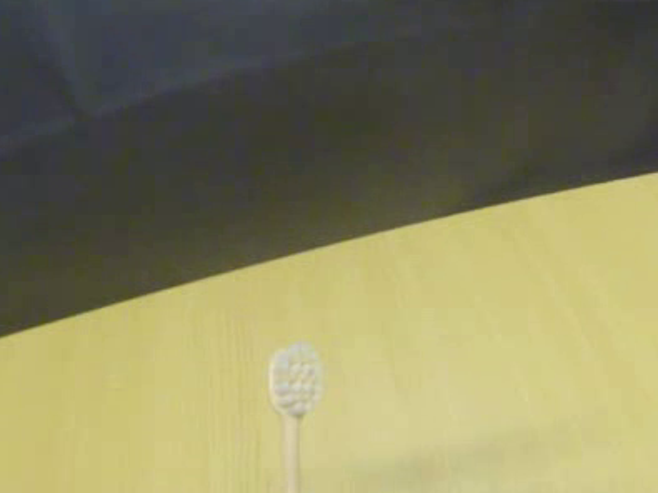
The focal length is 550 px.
what is distance of the spot at (402, 114) to the camera
Answer in mm. Use a full sentence. The spot at (402, 114) appears at a camera distance of 454 mm.
camera to the spot at (65, 154) distance pls
Answer in mm. Use a full sentence. The spot at (65, 154) lies at roughly 455 mm from the camera.
So how far away from us is the spot at (215, 72) in this picture (mm)? Use a full sentence. The spot at (215, 72) appears at a camera distance of 421 mm.
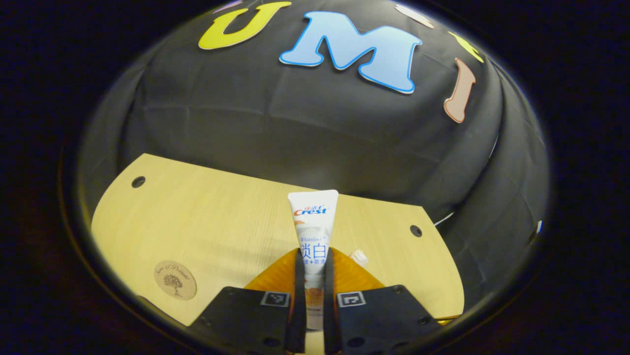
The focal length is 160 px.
what is distance of the spot at (406, 269) to the camera
Answer in mm. Use a full sentence. The spot at (406, 269) appears at a camera distance of 286 mm.
camera to the spot at (410, 202) distance pls
Answer in mm. Use a full sentence. The spot at (410, 202) lies at roughly 614 mm from the camera.
So how far away from us is the spot at (230, 118) in this picture (mm)? Use a full sentence. The spot at (230, 118) appears at a camera distance of 395 mm.
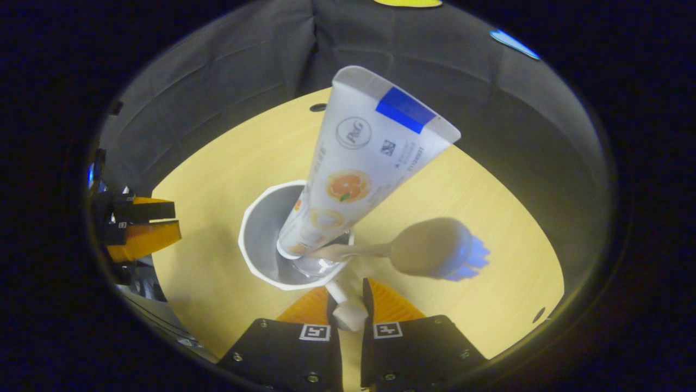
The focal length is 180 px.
what is distance of the spot at (215, 223) to the camera
Answer in mm. Use a full sentence. The spot at (215, 223) appears at a camera distance of 289 mm.
camera to the spot at (249, 304) distance pls
Answer in mm. Use a full sentence. The spot at (249, 304) lies at roughly 210 mm from the camera.
So how far away from us is the spot at (420, 177) in this picture (mm)? Use a full sentence. The spot at (420, 177) appears at a camera distance of 297 mm.
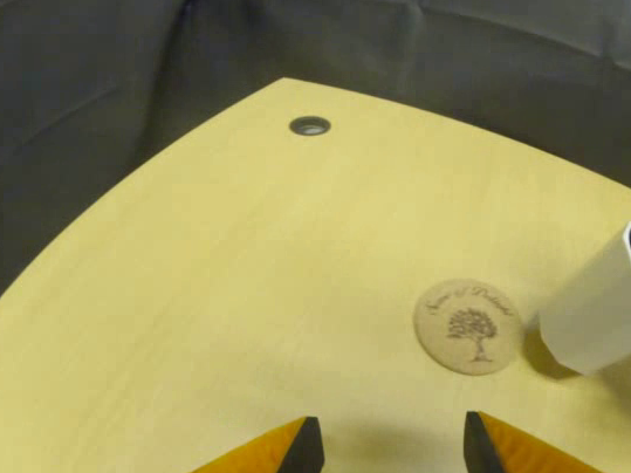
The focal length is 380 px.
what is distance of the spot at (477, 180) to the camera
Answer in mm. Use a full sentence. The spot at (477, 180) appears at a camera distance of 436 mm.
camera to the spot at (207, 46) distance pls
Answer in mm. Use a full sentence. The spot at (207, 46) lies at roughly 763 mm from the camera.
So how far away from us is the spot at (187, 148) in this picture (mm)? Use a full sentence. The spot at (187, 148) appears at a camera distance of 474 mm.
